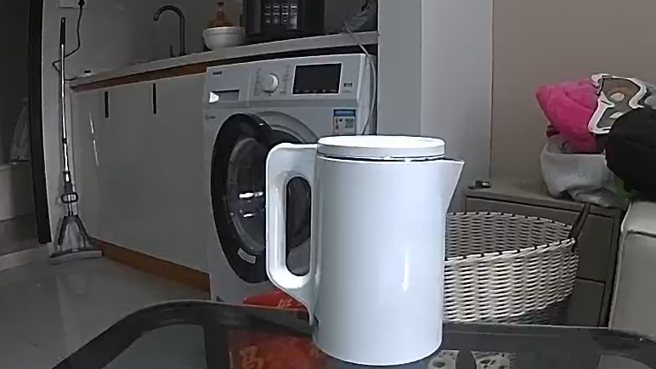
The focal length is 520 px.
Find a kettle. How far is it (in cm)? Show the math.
Position in the image: (368, 289)
Opposite edges: (364, 136), (364, 364)
Size in the image = 364 − 136 = 228 px
Real size ≈ 22.6 cm
Depth = focal length × real size ÷ size in the image = 520 × 22.6 ÷ 228 = 51.5 cm
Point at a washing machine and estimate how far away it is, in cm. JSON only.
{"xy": [288, 100], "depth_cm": 137.8}
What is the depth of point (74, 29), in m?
2.260
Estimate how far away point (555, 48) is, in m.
1.434
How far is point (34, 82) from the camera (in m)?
2.183
